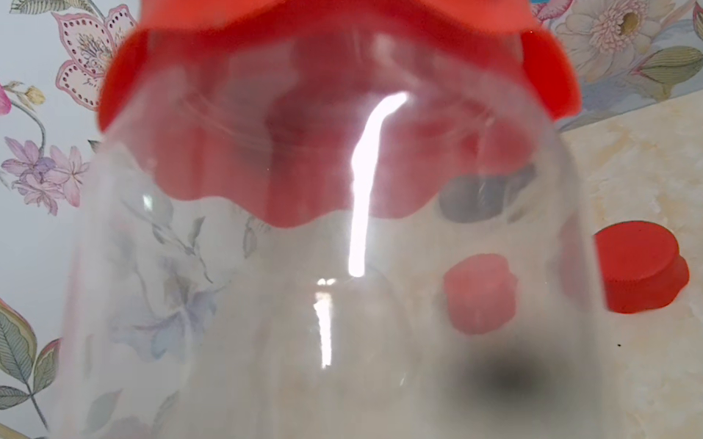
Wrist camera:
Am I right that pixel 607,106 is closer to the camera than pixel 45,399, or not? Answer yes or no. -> No
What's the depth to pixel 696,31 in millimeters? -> 587 mm
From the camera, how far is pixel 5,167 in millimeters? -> 475 mm
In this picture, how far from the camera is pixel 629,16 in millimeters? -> 596 mm
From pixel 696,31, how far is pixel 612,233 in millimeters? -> 327 mm
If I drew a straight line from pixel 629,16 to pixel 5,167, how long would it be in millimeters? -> 689 mm
